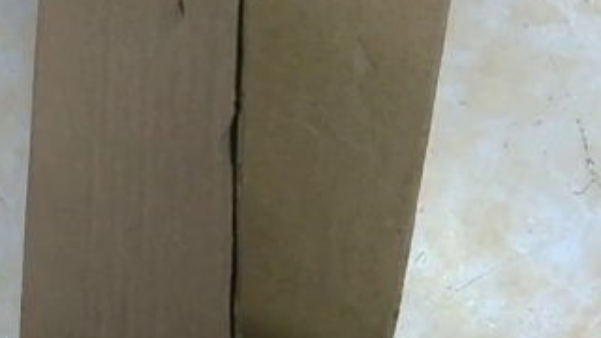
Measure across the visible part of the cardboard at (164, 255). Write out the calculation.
Actual size ~ 5.9 cm
Edges: (27, 246), (402, 271)
Size in the image = sqrt((402 - 27)**2 + (271 - 246)**2) = 376 px
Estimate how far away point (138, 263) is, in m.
0.111
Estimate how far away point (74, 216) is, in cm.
12.0
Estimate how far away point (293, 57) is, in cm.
11.1
